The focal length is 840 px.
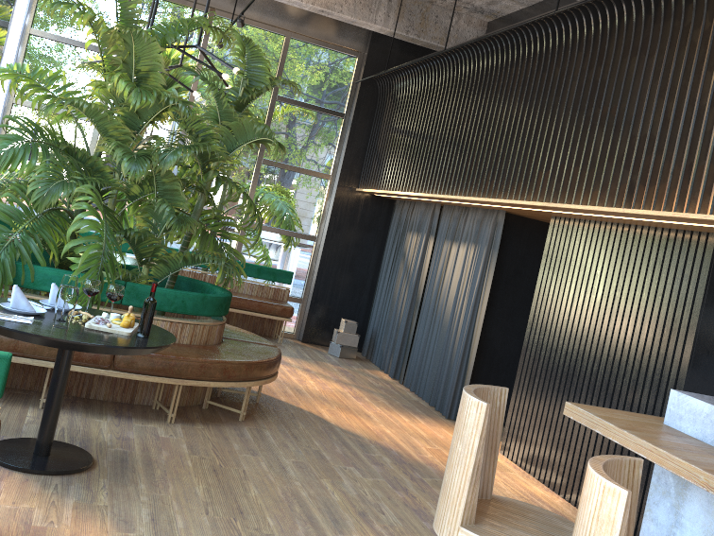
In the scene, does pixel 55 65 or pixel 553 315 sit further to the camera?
pixel 55 65

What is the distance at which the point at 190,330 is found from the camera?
247 inches

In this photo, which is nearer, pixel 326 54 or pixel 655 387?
pixel 655 387

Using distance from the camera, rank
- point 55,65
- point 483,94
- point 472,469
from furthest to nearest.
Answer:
point 55,65
point 483,94
point 472,469

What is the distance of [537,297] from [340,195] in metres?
4.26

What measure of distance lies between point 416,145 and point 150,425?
455 centimetres

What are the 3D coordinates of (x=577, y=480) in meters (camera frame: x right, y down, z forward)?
(1.56, 1.50, 5.94)

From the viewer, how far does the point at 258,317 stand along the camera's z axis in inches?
417

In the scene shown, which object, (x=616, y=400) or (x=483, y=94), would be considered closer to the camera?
(x=616, y=400)

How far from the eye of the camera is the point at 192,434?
225 inches

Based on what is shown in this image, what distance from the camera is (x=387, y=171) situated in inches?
383

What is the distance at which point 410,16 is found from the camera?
998 cm

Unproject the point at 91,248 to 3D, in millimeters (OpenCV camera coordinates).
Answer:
(-1733, -135, 5595)

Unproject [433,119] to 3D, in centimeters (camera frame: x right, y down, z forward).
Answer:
(79, -155, 864)

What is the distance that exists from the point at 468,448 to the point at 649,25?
3642 millimetres

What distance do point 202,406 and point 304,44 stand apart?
18.5 feet

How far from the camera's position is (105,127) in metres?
6.37

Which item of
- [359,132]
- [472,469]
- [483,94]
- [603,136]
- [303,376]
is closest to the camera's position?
[472,469]

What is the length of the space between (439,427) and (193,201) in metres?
2.93

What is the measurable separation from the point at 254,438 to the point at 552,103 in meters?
3.28

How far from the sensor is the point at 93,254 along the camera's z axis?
5.68 metres

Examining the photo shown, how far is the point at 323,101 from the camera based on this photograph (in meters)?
10.7

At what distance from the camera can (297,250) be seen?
10.8 metres
